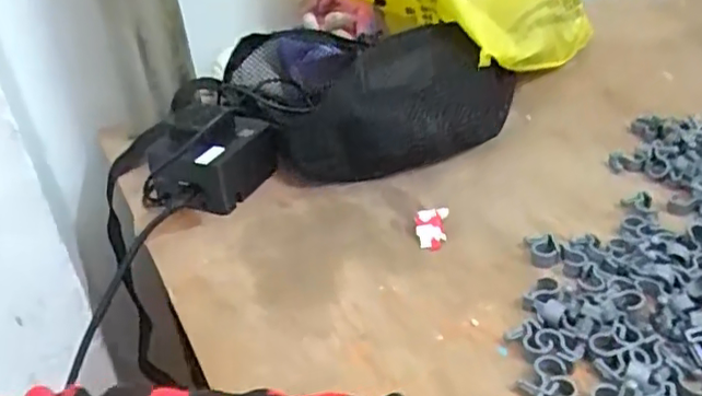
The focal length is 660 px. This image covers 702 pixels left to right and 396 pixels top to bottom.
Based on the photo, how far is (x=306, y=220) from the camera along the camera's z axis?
49.7 cm

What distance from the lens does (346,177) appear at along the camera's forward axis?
546 millimetres

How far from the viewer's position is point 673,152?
494 mm

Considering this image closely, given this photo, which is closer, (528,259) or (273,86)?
(528,259)

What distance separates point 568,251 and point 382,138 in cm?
19.5

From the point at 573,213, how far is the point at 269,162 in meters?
0.234

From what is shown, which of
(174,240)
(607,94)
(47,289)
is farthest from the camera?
(607,94)

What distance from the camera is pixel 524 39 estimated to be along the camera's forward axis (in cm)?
62.9

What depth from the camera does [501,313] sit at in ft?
1.282

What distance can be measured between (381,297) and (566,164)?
21.0cm

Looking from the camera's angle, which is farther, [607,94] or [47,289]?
[607,94]

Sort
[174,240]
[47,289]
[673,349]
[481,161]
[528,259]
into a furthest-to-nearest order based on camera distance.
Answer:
[47,289]
[481,161]
[174,240]
[528,259]
[673,349]

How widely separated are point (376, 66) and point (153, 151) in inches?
8.05

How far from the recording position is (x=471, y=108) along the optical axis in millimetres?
582

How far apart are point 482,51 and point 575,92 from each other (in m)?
0.176

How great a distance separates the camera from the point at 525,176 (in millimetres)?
511

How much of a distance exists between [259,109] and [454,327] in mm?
252

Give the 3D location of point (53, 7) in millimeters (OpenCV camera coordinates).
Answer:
(-247, -158, 546)

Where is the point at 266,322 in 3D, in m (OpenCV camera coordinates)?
(-0.053, 0.077, 0.412)

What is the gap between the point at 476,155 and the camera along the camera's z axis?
547 millimetres

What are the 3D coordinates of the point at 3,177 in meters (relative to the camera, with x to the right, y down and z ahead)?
(-0.282, -0.016, 0.536)

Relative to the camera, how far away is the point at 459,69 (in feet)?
1.909

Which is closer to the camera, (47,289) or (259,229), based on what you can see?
(259,229)
